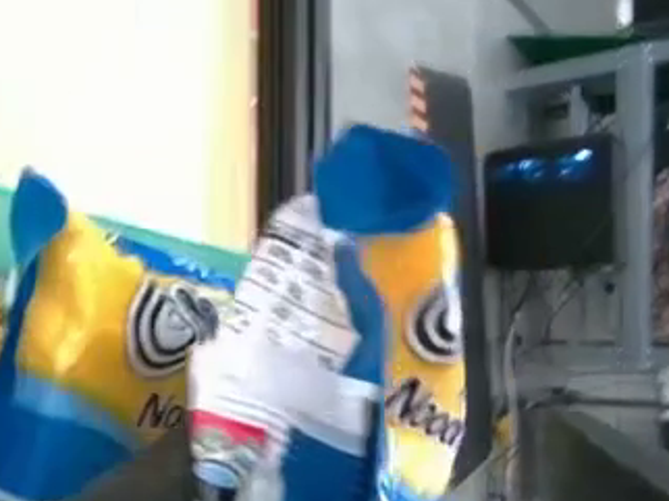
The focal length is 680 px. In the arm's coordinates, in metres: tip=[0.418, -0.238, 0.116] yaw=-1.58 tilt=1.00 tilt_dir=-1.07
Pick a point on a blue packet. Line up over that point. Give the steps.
Blue packet: pixel (333, 319)
Spot straight below the gripper: (366, 451)
Gap right in the image ≈ -0.014 m
Gap up in the image ≈ 0.020 m
Image right, in the arm's axes = (cos(yaw), sin(yaw)) = (cos(-1.58), sin(-1.58)) = (-0.009, -1.000)
Image up, in the arm's axes = (-sin(yaw), cos(yaw)) = (1.000, -0.009)
Move = gap right × image right + gap up × image up = -0.014 × (-0.009, -1.000) + 0.020 × (1.000, -0.009) = (0.020, 0.014) m
Target = tip + move = (0.418, -0.238) + (0.020, 0.014) = (0.438, -0.224) m
Distance to move = √(0.020² + 0.014²) = 0.024 m
Lined up before the move (within 0.02 m)? 0.024 ≥ 0.02, so no
